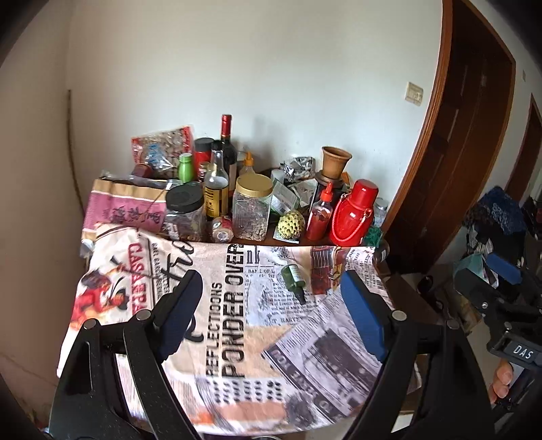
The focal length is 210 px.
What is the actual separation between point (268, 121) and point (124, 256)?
2.013 ft

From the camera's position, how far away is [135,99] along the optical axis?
0.55m

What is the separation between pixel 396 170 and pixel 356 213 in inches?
21.18

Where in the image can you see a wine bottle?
(228, 142)

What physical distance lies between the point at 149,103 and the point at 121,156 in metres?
0.26

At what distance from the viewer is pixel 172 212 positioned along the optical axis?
0.42 m

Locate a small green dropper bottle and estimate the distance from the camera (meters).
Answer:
(293,278), 0.429 meters

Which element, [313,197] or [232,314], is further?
[313,197]

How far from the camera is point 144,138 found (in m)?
0.64

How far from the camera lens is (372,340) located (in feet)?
0.23

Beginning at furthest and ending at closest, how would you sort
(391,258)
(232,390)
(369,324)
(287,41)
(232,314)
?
1. (391,258)
2. (287,41)
3. (232,314)
4. (232,390)
5. (369,324)

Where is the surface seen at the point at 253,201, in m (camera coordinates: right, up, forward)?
(-0.043, 0.040, 0.494)

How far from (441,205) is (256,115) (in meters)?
1.60

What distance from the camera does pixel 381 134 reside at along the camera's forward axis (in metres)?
0.72

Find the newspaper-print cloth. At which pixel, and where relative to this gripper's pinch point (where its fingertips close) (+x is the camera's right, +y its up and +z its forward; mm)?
(237, 325), offset (-67, -178, 242)

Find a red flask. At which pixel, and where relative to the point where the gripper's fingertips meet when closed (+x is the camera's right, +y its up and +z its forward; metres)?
(354,213), offset (0.211, 0.048, 0.370)

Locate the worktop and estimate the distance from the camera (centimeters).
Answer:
(269, 239), 57.9 centimeters

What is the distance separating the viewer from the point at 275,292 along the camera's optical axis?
17.56 inches

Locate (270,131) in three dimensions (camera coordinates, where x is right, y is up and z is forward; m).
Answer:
(-0.003, 0.312, 0.700)

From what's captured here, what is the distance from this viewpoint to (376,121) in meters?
0.68

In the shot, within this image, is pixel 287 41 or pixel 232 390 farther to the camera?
pixel 287 41

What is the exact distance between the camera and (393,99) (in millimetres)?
614
